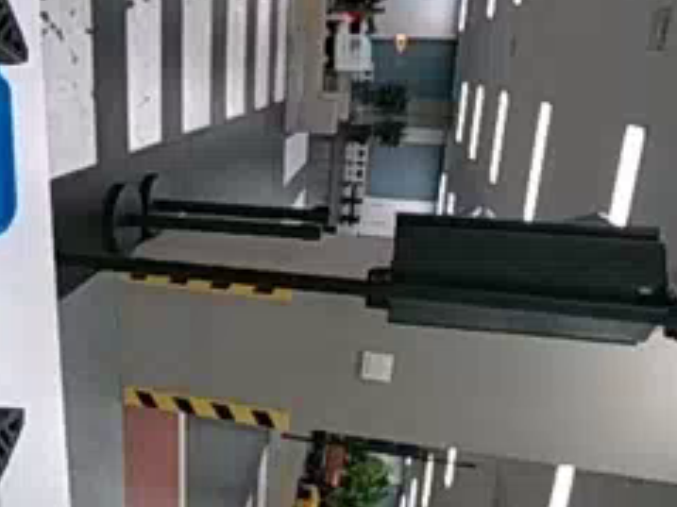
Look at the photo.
Q: the camera and point (94, 480) more than 6 ft apart? (yes/no)
A: yes
Q: Please tell me the depth of point (242, 24) as seen from the camera. [feet] Just the number.
A: 14.3
Q: How far from the camera would you say point (638, 29) is in feet? Just the number.
A: 14.4
Q: Is the separation between point (211, 83) and the camera under 6 ft? (yes/no)
A: no
Q: Compute the norm of the vector from point (369, 188) to point (94, 480). [feet] Just the number.
A: 34.8
Q: Find the distance between point (505, 188) and the camera. [feet] Just the number.
A: 25.2
Q: Give the depth of point (55, 66) relative to the camera. [feet] Just the number.
A: 6.4
Q: What depth does the camera see point (369, 188) at in feet? Just the number.
A: 42.2
